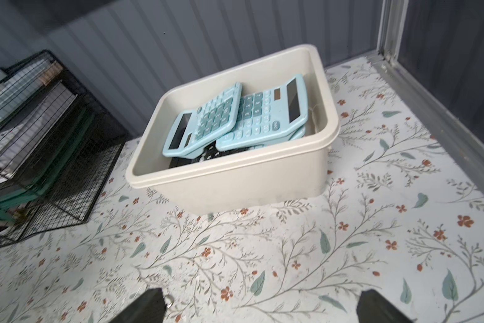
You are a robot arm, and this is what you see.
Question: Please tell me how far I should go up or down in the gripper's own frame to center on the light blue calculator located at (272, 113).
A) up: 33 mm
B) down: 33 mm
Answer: A)

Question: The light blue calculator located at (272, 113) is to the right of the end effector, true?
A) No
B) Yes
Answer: B)

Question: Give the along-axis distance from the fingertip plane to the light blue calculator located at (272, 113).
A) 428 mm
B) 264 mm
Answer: B)

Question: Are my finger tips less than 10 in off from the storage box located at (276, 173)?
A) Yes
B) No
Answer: A)

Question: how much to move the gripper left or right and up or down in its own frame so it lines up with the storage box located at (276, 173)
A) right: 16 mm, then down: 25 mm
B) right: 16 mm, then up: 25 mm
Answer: A)

